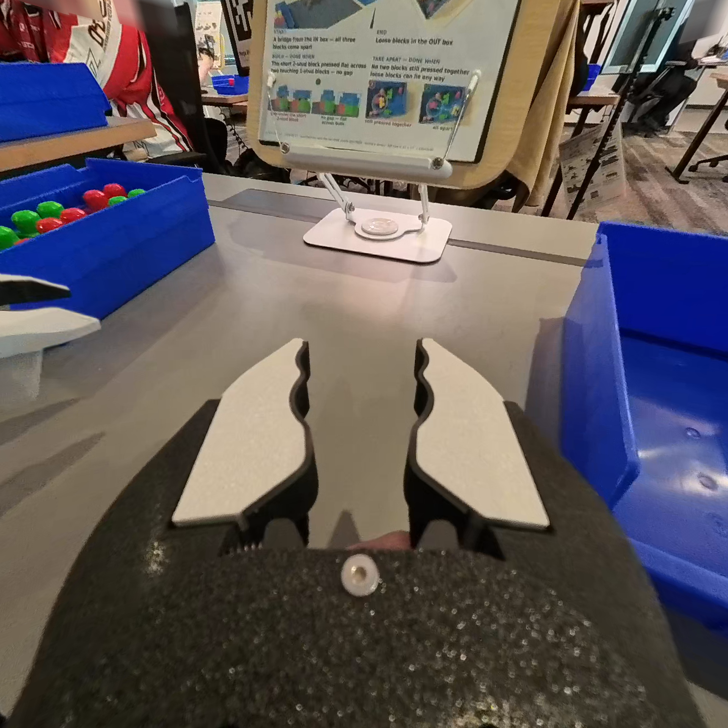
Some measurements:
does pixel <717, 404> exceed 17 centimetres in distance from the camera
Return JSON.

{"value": true}

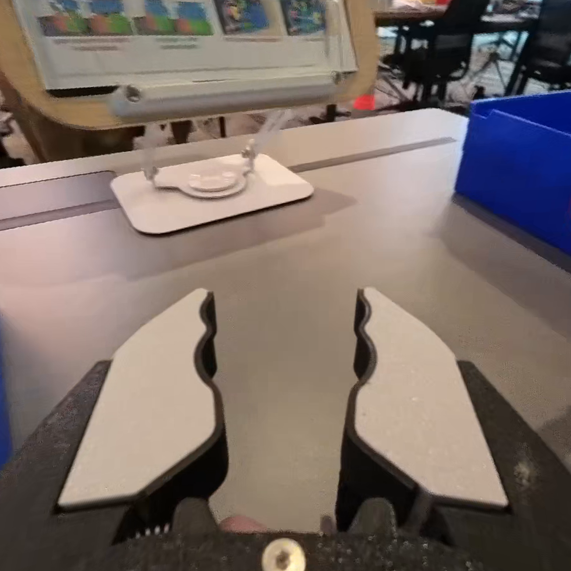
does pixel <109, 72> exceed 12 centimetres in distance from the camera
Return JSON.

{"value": true}

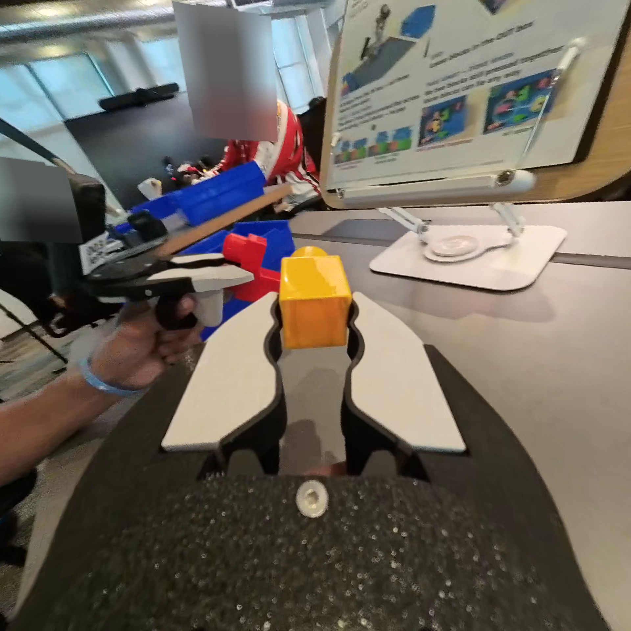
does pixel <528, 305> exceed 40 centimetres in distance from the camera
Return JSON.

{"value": false}

